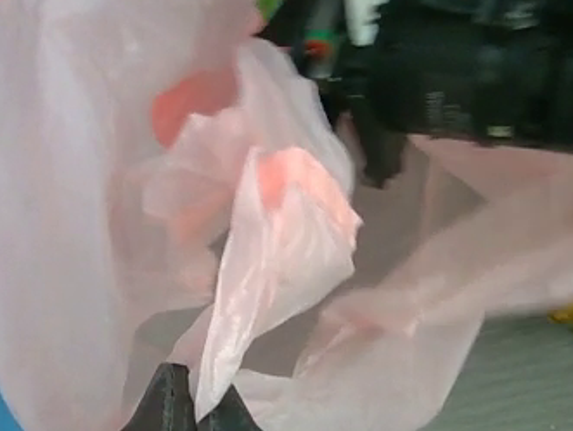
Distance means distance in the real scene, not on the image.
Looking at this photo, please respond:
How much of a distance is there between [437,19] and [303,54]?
45 millimetres

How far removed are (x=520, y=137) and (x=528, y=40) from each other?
3.2 centimetres

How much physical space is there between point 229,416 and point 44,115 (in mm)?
154

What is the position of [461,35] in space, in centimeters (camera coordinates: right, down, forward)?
(5.6, -5.8, 23.5)

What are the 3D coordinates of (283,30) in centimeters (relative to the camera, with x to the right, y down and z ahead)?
(-0.2, -6.2, 23.9)

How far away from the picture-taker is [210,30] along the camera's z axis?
0.886 feet

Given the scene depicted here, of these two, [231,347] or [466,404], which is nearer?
[231,347]

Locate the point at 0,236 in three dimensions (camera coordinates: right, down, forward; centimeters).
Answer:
(-9.3, 0.6, 21.3)

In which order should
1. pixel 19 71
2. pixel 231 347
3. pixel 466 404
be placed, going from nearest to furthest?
pixel 231 347 → pixel 19 71 → pixel 466 404

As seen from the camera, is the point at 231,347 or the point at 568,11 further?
the point at 568,11

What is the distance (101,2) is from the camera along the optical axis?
251 millimetres

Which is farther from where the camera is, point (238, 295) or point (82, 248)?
point (82, 248)

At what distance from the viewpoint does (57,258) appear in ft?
0.675

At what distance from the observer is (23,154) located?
0.221 m

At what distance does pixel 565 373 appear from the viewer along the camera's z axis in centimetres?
47.7

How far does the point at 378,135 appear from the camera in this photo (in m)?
0.262

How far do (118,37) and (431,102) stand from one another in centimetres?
11.5

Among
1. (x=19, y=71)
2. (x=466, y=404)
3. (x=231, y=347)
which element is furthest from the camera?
(x=466, y=404)

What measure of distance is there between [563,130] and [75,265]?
16.2 cm

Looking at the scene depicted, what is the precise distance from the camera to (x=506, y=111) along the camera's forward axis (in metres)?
0.239

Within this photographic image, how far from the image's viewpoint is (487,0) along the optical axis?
0.763 ft

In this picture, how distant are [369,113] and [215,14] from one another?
0.072 metres

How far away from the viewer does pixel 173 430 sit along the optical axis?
9.8cm
